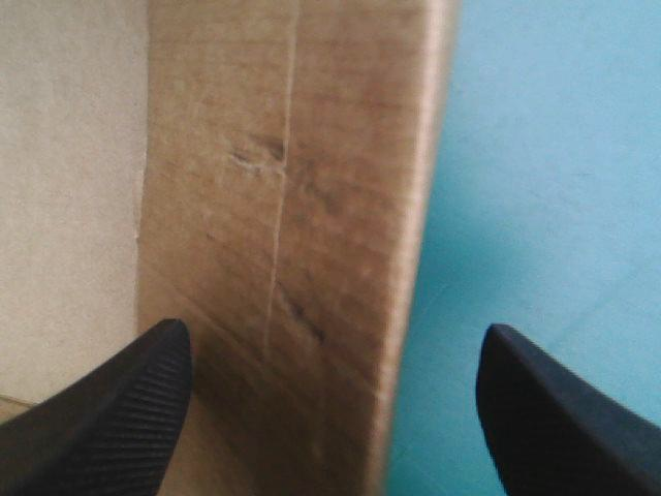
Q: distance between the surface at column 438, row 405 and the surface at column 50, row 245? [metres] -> 0.161 meters.
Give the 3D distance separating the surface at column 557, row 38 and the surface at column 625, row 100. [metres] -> 0.030 meters.
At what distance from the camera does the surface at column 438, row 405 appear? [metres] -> 0.192 meters.
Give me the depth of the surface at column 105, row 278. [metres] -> 0.198 meters.
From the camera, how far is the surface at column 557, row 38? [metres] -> 0.171 meters.
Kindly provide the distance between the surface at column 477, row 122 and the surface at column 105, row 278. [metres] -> 0.150 meters.
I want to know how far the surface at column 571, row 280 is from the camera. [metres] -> 0.179 meters.
